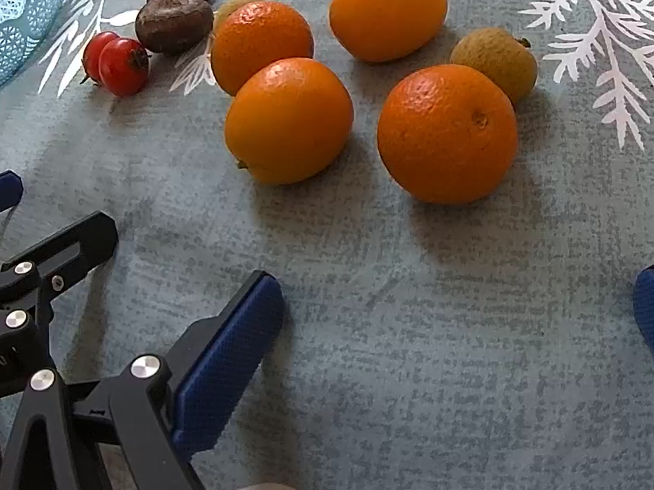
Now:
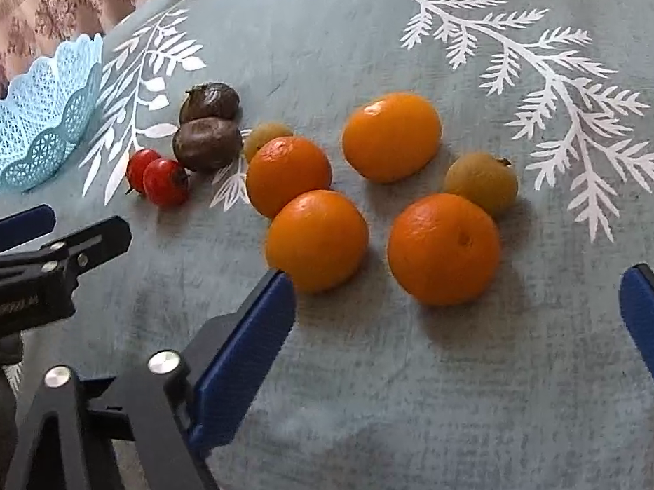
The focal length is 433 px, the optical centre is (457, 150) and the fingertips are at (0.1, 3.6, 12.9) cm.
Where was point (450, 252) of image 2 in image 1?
[460, 129]
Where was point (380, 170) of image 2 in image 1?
[372, 44]
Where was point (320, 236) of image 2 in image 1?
[293, 113]
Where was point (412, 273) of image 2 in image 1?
[410, 154]
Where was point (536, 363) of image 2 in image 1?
[555, 287]
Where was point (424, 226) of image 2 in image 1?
[429, 95]
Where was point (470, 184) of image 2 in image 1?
[484, 59]
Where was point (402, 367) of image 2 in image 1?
[386, 285]
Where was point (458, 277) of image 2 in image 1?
[466, 166]
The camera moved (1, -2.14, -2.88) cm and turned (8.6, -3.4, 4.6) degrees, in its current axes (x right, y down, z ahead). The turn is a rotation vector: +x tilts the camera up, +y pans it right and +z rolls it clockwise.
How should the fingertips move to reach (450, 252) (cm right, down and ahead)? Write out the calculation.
In image 1: (460, 129)
Lens distortion: small
Corrected for the turn = (460, 129) rotated by (-8.6, 3.4, -4.6) degrees = (487, 193)
Disparity in y = 193 - 252 = -59 px
Pixels from centre = 193 - 150 = 43 px
Depth = (focal length * move down - pixels from centre * move ahead) / disparity = (433 * (-2.14) - 43 * (-2.88)) / (-59) = (-926.62 - (-123.84)) / (-59) = -802.78 / (-59) = 13.6 cm
Right of the camera = (x - centre x) * depth / focal length = (450 - 457) * 13.6 / 433 = -0.2 cm
Down from the camera = (y - centre y) * depth / focal length = (252 - 150) * 13.6 / 433 = 3.2 cm
From the fingertips = (right, down, depth) - fingertips = (-0.2, 3.2, 13.6) - (0.1, 3.6, 12.9) = (-0.3, -0.4, 0.7) cm
Between the fingers? maybe
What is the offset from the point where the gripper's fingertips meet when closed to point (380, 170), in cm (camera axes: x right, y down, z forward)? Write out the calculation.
In image 1: (372, 44)
Lens distortion: small
Corrected for the turn = (372, 44) rotated by (-8.6, 3.4, -4.6) degrees = (395, 117)
Disparity in y = 117 - 170 = -53 px
Pixels from centre = 117 - 150 = -33 px
Depth = (focal length * move down - pixels from centre * move ahead) / disparity = (433 * (-2.14) - (-33) * (-2.88)) / (-53) = (-926.62 - 95.04) / (-53) = -1021.66 / (-53) = 19.3 cm
Right of the camera = (x - centre x) * depth / focal length = (380 - 457) * 19.3 / 433 = -3.4 cm
Down from the camera = (y - centre y) * depth / focal length = (170 - 150) * 19.3 / 433 = 0.9 cm
From the fingertips = (right, down, depth) - fingertips = (-3.4, 0.9, 19.3) - (0.1, 3.6, 12.9) = (-3.5, -2.7, 6.4) cm
Between the fingers? no
